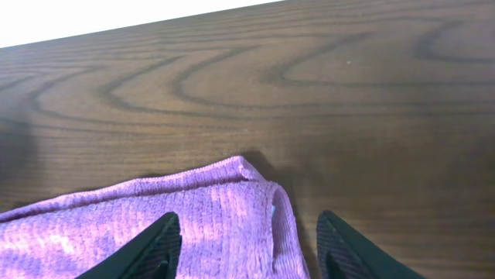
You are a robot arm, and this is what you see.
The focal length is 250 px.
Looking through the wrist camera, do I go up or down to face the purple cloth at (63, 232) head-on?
The answer is down.
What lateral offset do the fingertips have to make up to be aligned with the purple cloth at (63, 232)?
Estimate: 149 mm left.
